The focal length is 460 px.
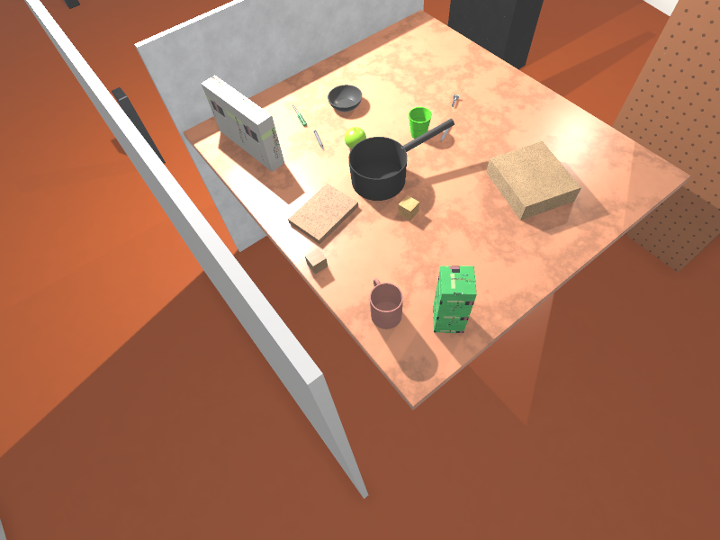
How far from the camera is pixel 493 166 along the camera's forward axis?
134.6 cm

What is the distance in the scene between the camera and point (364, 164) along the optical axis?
1.441 metres

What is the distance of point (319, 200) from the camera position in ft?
4.441

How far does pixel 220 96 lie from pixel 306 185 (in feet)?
1.174

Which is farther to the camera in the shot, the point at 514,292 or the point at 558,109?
the point at 558,109

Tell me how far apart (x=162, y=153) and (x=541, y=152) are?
2.063 meters

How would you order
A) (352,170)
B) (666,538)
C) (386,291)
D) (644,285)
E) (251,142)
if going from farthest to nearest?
(644,285), (666,538), (251,142), (352,170), (386,291)

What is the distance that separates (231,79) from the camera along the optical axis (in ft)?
5.086

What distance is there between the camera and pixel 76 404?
1.850m

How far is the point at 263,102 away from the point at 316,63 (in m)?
0.272

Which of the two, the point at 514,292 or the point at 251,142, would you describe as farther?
the point at 251,142

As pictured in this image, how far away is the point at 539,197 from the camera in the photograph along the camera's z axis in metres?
1.265

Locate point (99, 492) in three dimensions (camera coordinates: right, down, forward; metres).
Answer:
(-0.948, 0.811, 1.674)

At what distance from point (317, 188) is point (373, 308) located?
19.53 inches

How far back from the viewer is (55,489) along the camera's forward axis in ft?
5.540

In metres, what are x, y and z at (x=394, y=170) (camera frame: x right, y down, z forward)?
(0.107, -0.307, 1.421)

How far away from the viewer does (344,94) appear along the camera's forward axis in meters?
1.604
